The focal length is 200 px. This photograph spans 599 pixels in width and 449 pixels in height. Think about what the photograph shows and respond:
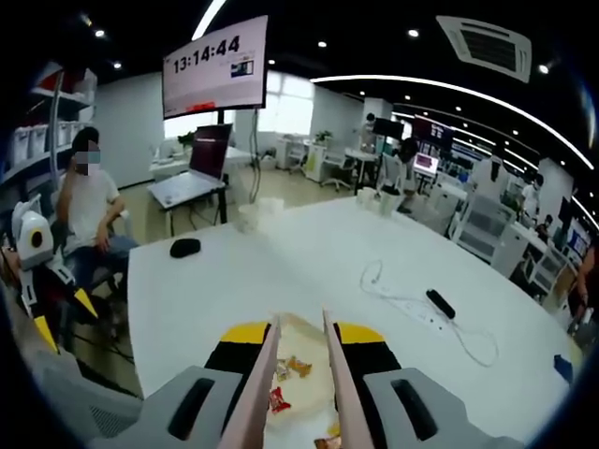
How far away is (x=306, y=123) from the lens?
487.9 centimetres

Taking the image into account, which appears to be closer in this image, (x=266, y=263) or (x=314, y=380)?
(x=314, y=380)

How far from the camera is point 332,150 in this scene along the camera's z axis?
11.743 ft

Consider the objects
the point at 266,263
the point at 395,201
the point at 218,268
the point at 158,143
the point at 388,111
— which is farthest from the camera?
the point at 388,111

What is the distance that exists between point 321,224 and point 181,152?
7.038ft

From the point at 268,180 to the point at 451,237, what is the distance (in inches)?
131.65

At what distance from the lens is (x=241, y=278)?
1.526 feet

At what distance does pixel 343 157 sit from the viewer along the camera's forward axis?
11.333ft

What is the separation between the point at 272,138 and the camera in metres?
4.62

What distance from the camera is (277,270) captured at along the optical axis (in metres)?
0.51

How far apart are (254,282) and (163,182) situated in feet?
2.29

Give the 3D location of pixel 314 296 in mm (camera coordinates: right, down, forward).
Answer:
(29, 149, 445)

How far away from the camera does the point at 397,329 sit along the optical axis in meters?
0.37

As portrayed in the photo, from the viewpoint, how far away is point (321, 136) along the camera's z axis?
3.76m

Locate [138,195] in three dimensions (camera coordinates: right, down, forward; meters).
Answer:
(-3.190, -0.722, 2.850)

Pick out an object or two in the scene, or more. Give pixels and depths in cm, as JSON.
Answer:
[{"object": "tray", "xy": [309, 329], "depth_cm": 33.9}]

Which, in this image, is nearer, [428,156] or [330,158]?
[428,156]

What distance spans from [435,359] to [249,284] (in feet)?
1.53
